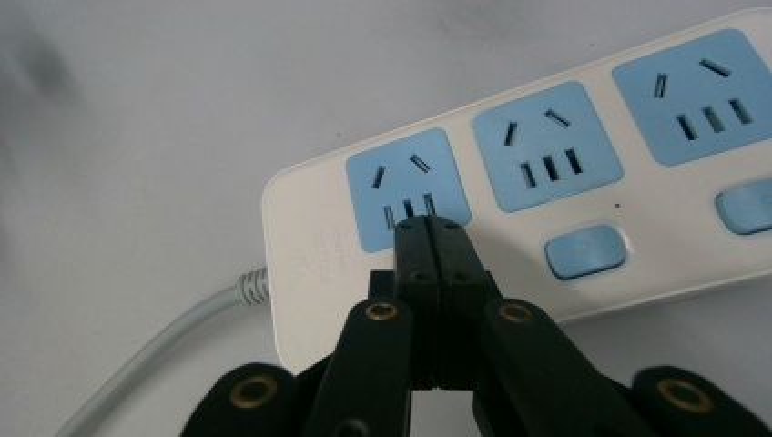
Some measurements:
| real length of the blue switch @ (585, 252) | 1.9 centimetres |
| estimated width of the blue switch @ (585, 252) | 1.2 centimetres |
